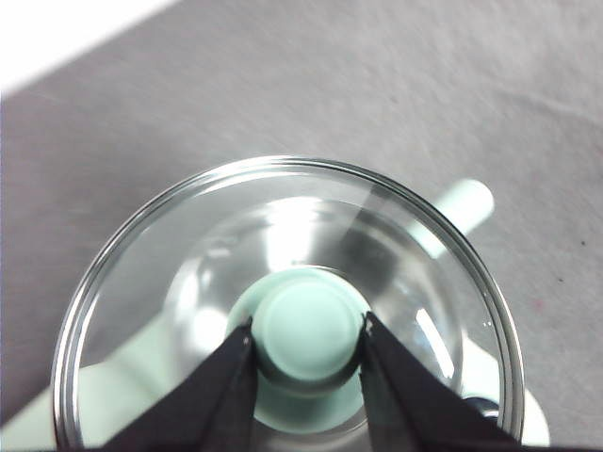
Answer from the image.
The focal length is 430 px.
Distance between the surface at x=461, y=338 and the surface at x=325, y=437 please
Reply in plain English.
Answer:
From the surface at x=461, y=338 to the surface at x=325, y=437 it is 0.065 m.
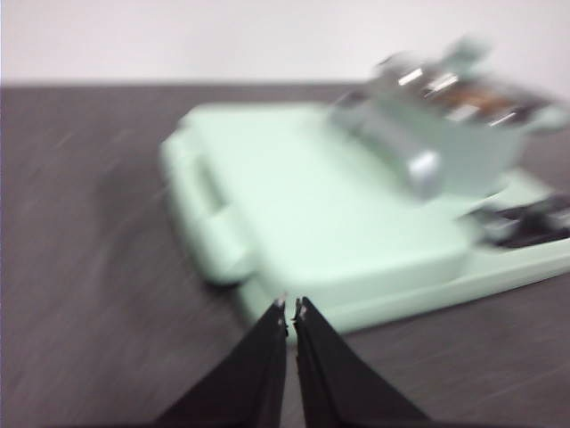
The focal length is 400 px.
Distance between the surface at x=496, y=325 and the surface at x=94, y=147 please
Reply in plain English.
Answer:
From the surface at x=496, y=325 to the surface at x=94, y=147 it is 0.465 m.
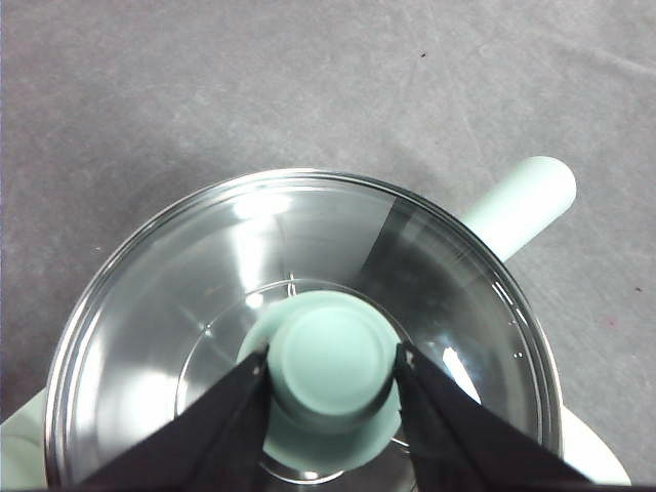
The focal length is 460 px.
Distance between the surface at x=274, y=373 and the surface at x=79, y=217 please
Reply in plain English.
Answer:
From the surface at x=274, y=373 to the surface at x=79, y=217 it is 0.256 m.
